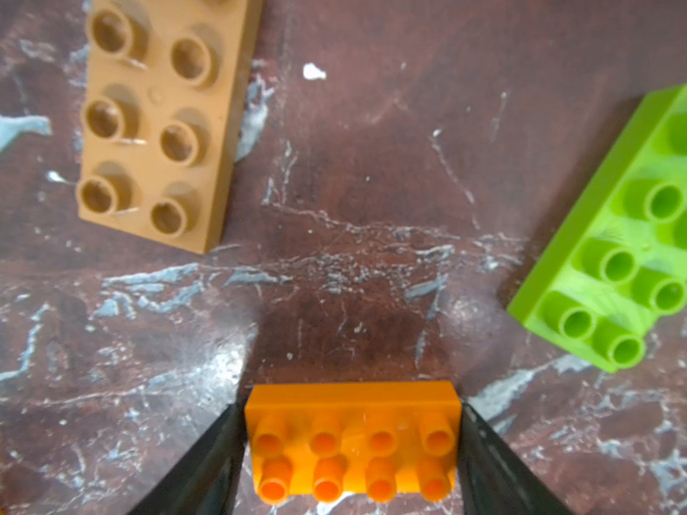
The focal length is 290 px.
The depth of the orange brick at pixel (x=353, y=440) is 8.7 cm.
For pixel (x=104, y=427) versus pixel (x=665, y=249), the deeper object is pixel (x=104, y=427).
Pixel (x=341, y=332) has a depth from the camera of 9.1 cm.
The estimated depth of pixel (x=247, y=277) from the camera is 8.6 cm.
